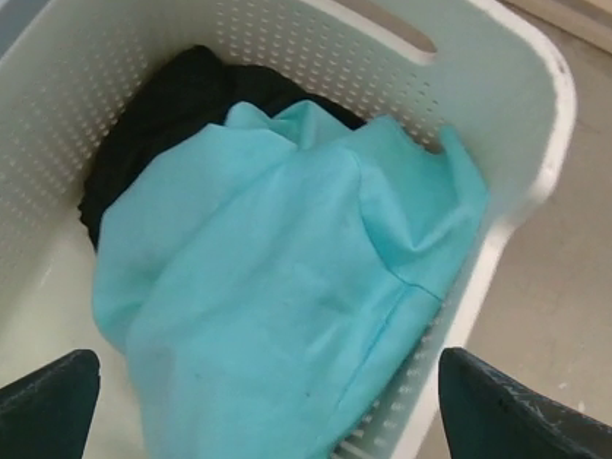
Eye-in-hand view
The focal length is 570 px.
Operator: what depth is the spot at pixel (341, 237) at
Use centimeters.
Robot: 30.2 cm
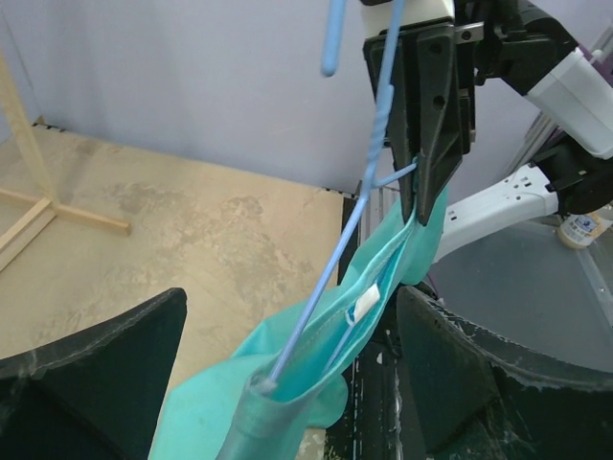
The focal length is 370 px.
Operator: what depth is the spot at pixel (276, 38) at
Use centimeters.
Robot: 66.1 cm
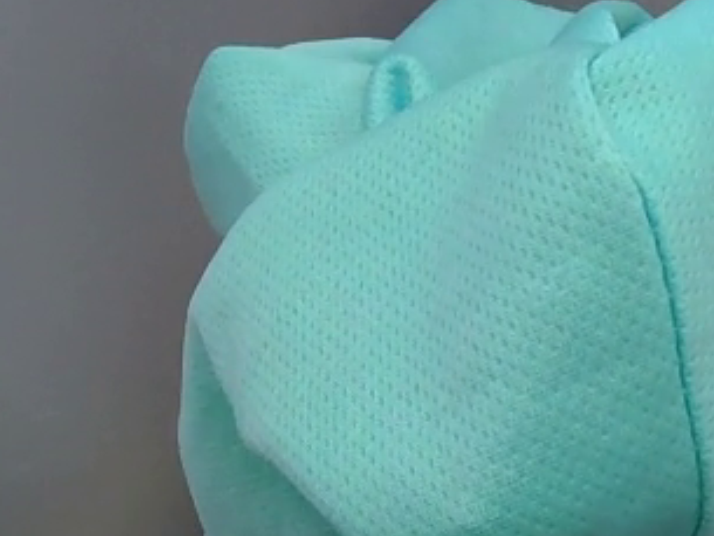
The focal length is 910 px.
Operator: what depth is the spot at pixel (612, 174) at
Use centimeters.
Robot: 9.9 cm
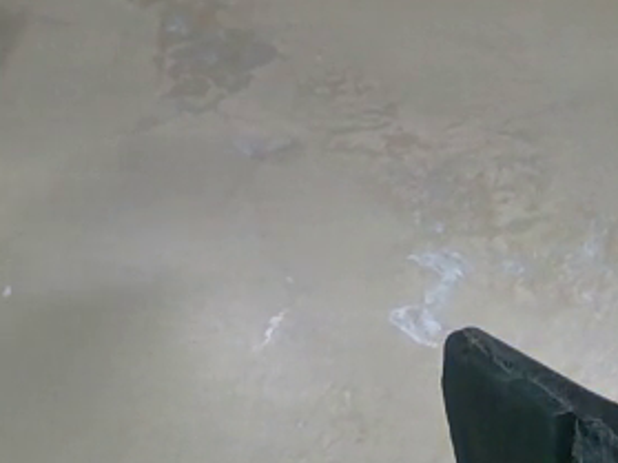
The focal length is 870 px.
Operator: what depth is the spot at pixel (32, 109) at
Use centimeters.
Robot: 64.4 cm
